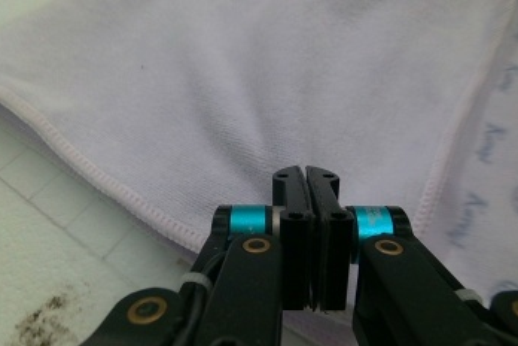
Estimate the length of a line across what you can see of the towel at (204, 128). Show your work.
True size ≈ 23.0 cm
Edge pixels: (18, 128), (469, 128)
Size in the image = 469 − 18 = 451 px
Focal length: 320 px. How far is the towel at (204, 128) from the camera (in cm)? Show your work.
Distance = focal length × true size ÷ size in the image = 320 × 23.0 ÷ 451 = 16.3 cm
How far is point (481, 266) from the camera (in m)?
0.14
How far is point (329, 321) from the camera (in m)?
0.10
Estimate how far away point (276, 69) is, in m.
0.18
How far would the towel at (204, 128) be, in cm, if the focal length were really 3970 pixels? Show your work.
Distance = focal length × true size ÷ size in the image = 3970 × 23.0 ÷ 451 = 202.5 cm
